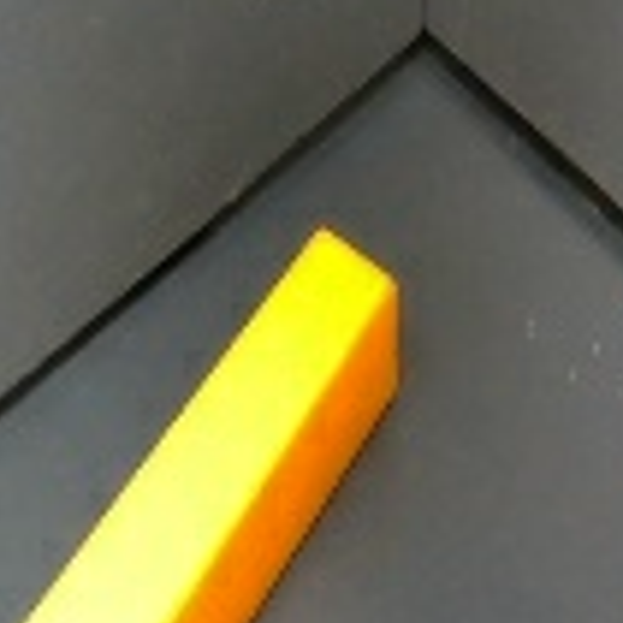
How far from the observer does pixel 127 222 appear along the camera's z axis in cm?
35.2

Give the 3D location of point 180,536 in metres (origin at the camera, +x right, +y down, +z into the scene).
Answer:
(-0.035, 0.046, 0.259)

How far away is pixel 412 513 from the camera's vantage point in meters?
0.31

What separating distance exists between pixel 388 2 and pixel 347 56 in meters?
0.03

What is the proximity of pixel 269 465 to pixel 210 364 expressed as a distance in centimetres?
8.2

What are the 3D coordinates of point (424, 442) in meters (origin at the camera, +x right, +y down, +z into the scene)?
(0.040, 0.034, 0.322)

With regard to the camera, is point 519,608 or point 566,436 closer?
point 519,608

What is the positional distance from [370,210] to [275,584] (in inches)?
4.88

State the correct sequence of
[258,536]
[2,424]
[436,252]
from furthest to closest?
1. [436,252]
2. [2,424]
3. [258,536]

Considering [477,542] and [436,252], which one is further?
[436,252]

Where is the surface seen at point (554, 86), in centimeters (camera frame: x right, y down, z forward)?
(9.9, -6.9, 37.0)

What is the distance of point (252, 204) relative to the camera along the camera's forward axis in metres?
0.38

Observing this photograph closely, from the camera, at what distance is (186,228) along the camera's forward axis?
363mm

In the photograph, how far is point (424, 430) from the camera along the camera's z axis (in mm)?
324

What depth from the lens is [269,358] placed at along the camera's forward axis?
0.28 metres

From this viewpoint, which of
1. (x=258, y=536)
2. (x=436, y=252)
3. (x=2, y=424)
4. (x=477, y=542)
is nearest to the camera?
(x=258, y=536)

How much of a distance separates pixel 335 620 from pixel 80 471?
0.10 meters

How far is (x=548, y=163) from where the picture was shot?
15.03 inches

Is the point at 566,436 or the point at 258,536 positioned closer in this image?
the point at 258,536

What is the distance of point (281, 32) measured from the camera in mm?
376

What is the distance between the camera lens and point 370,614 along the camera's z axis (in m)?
0.30

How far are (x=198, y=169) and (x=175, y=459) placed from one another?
11.9 centimetres

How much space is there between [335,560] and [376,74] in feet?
0.57
